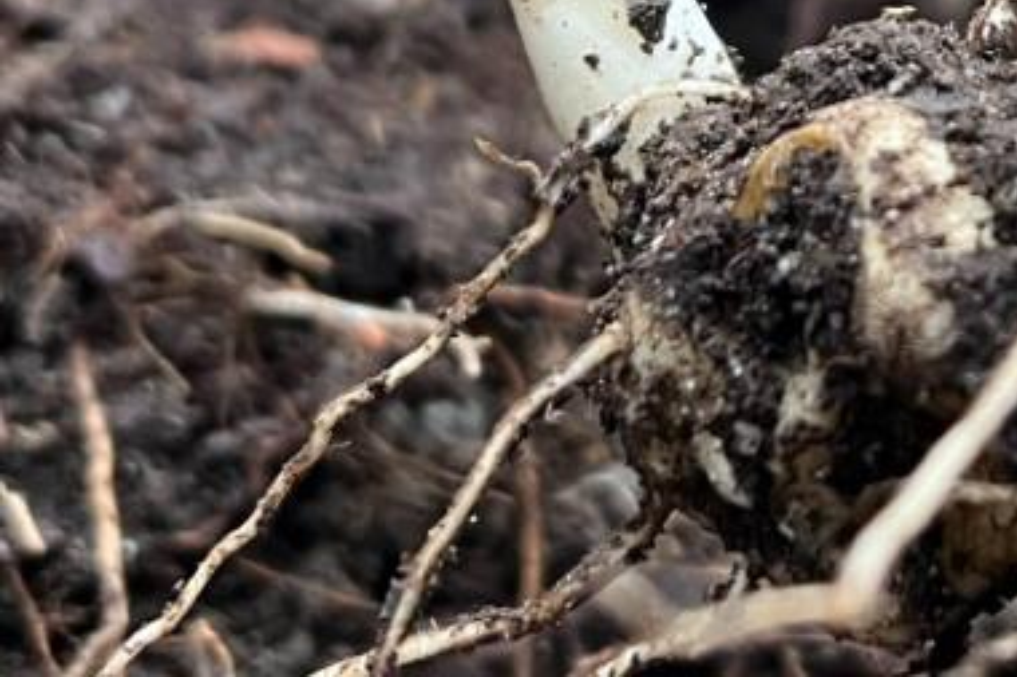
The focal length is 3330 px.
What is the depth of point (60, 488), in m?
0.234
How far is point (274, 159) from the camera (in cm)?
26.5
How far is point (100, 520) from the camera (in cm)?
23.1
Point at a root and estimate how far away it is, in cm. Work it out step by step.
Pixel: (359, 322)
Opposite edges: (247, 293), (477, 351)
Apparent size = sqrt((477 - 247)**2 + (351 - 293)**2) = 237 px
Real size ~ 1.8 cm
Distance = focal length * real size / apparent size = 3330 * 1.8 / 237 = 25.3 cm
